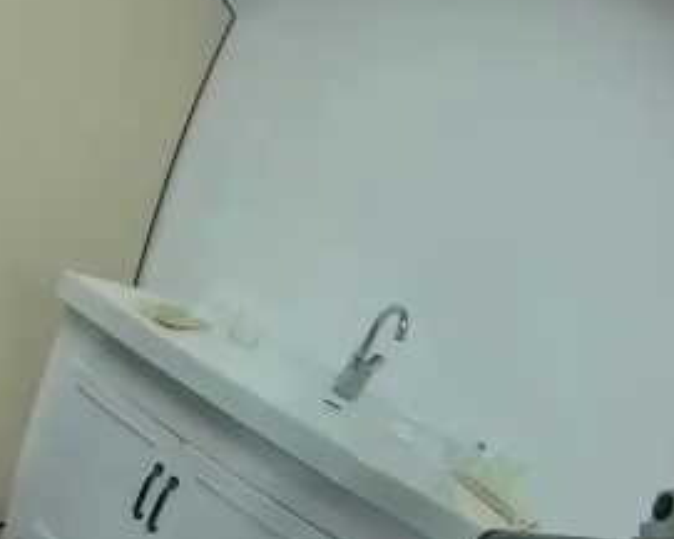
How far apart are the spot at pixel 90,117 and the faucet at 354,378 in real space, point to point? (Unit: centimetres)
95.1
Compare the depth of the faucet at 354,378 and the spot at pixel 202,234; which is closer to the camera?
faucet at 354,378
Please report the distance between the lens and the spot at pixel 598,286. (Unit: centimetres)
89.1
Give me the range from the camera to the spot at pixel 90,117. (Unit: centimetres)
88.1
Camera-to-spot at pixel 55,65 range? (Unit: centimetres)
74.9
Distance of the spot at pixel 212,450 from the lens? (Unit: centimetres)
50.4
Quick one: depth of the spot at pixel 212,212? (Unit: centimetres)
114.9
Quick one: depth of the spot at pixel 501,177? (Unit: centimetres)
100.6
